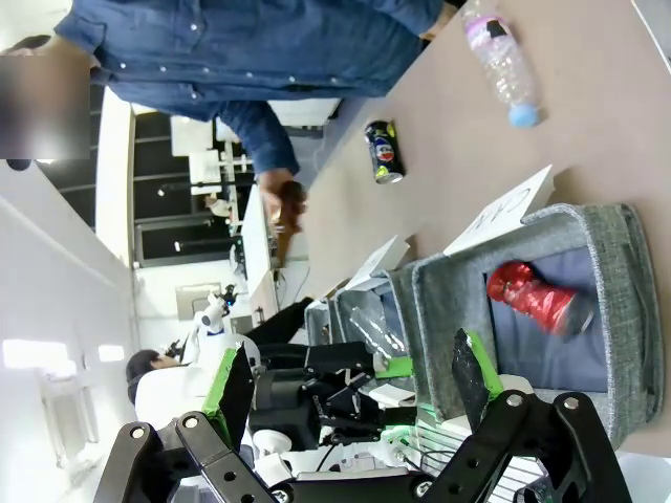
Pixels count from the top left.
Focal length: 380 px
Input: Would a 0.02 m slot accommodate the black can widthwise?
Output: No.
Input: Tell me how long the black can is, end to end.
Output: 0.121 m.
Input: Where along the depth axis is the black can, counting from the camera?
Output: 0.678 m.
